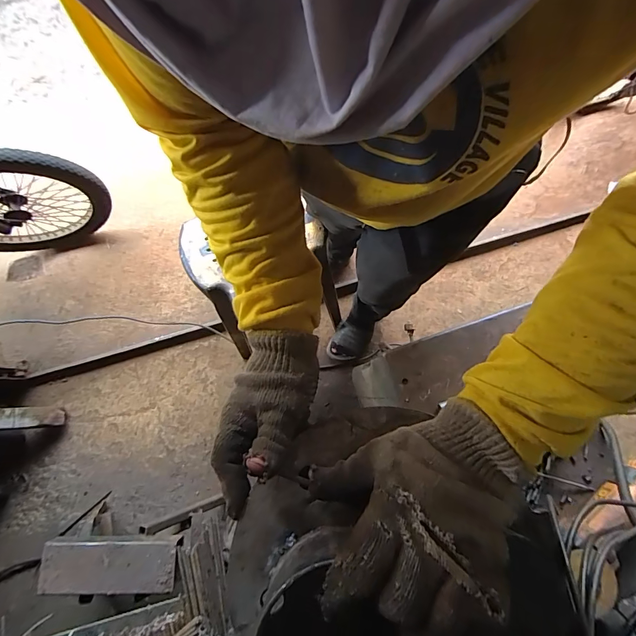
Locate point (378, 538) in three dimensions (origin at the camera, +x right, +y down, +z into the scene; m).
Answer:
(0.034, 0.125, 0.212)

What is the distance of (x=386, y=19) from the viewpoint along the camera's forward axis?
0.145 metres

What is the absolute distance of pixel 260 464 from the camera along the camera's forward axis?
0.268 meters

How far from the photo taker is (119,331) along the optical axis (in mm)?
1194

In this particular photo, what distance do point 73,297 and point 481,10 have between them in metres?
1.411

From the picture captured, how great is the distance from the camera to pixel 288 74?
0.197m

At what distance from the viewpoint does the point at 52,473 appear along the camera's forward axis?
1.088 meters

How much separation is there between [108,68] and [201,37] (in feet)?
0.397

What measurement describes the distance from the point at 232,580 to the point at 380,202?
326mm

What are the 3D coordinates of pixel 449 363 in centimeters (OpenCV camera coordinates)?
(23.2, 8.1, 65.7)

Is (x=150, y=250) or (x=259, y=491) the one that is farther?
(x=150, y=250)

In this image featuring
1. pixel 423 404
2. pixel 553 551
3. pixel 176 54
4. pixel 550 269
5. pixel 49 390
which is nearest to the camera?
pixel 176 54

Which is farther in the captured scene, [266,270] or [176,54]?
[266,270]

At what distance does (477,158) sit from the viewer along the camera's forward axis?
9.53 inches

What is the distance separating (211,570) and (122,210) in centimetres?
118.6

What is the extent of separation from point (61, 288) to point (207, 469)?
0.777m

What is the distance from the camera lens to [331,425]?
0.317 metres

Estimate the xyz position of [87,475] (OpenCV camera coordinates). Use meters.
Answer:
(-0.674, 0.460, 1.089)

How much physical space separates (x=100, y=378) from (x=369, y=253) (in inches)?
37.72

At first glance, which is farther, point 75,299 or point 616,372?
point 75,299

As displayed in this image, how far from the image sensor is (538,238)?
4.227 feet

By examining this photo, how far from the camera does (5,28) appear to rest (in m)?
1.803

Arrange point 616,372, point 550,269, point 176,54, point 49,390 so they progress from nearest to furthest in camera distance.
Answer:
1. point 176,54
2. point 616,372
3. point 49,390
4. point 550,269
